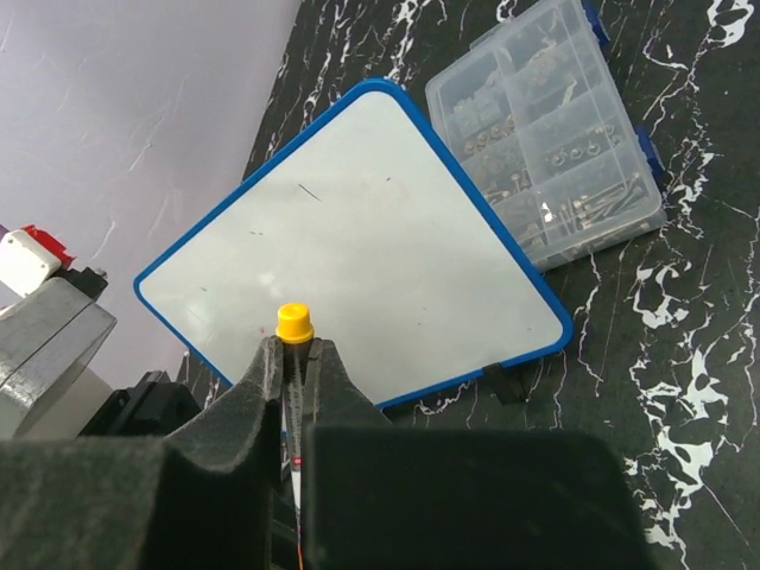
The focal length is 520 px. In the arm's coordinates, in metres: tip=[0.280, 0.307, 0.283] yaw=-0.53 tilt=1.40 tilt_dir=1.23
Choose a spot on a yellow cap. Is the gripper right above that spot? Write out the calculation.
Yellow cap: pixel (293, 331)
Spot straight below the gripper: (631, 442)
Error right in the picture ≈ 0.009 m (as if seen from straight overhead; perspective puts the point's pixel left of the landing spot)
Error up in the picture ≈ 0.001 m
Picture right, in the arm's axes = (cos(yaw), sin(yaw)) = (cos(-0.53), sin(-0.53)) = (0.863, -0.506)
Picture up, in the arm's axes = (-sin(yaw), cos(yaw)) = (0.506, 0.863)
Move = error right × picture right + error up × picture up = 0.009 × (0.863, -0.506) + 0.001 × (0.506, 0.863) = (0.008, -0.004) m
New position = tip + move = (0.280, 0.307) + (0.008, -0.004) = (0.288, 0.303) m
Length of the move = √(0.008² + (-0.004)²) = 0.009 m
Lined up (within 0.02 m)? 0.009 < 0.02, so yes
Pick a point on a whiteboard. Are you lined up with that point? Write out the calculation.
Whiteboard: pixel (359, 232)
Spot straight below the gripper: (631, 442)
Error right in the picture ≈ -0.087 m
Error up in the picture ≈ 0.130 m
Picture right, in the arm's axes = (cos(yaw), sin(yaw)) = (cos(-0.53), sin(-0.53)) = (0.863, -0.506)
Picture up, in the arm's axes = (-sin(yaw), cos(yaw)) = (0.506, 0.863)
Move = error right × picture right + error up × picture up = -0.087 × (0.863, -0.506) + 0.130 × (0.506, 0.863) = (-0.009, 0.156) m
New position = tip + move = (0.280, 0.307) + (-0.009, 0.156) = (0.271, 0.463) m
Length of the move = √((-0.009)² + 0.156²) = 0.156 m
Lined up (within 0.02 m)? 0.156 ≥ 0.02, so no
